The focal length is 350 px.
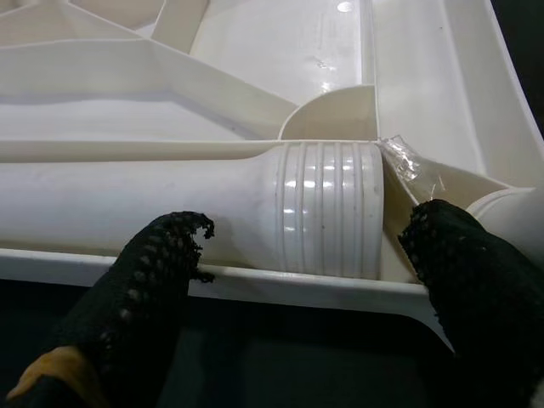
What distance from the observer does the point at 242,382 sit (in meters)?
0.113

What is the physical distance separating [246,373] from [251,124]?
3.90 inches

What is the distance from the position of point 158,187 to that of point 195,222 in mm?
24

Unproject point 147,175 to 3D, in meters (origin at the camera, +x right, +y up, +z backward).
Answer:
(-0.039, 0.008, -0.110)

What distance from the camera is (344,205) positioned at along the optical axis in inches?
3.78

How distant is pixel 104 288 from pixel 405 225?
0.287 feet

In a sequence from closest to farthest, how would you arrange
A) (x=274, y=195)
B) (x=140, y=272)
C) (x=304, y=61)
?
(x=140, y=272)
(x=274, y=195)
(x=304, y=61)

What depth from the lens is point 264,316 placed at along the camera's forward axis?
0.123 meters

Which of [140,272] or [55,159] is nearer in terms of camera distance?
[140,272]

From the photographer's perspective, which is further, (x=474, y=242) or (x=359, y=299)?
(x=359, y=299)

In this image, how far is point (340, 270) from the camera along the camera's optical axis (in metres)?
0.097

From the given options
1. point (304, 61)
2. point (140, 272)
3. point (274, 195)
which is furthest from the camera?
point (304, 61)

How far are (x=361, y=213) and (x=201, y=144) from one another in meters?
0.067

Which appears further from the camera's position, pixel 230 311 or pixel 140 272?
pixel 230 311

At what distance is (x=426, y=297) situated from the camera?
0.093 m

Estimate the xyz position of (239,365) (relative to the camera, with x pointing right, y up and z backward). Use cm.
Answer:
(-1.0, -5.6, -11.6)

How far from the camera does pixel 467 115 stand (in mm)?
151

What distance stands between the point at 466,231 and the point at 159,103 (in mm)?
147

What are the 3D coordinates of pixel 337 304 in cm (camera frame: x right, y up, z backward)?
(2.2, -3.3, -10.8)

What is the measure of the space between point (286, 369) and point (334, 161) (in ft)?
0.231

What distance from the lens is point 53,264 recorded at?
11.0cm

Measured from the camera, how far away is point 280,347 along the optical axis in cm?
11.8

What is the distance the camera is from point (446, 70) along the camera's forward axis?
16.7 cm
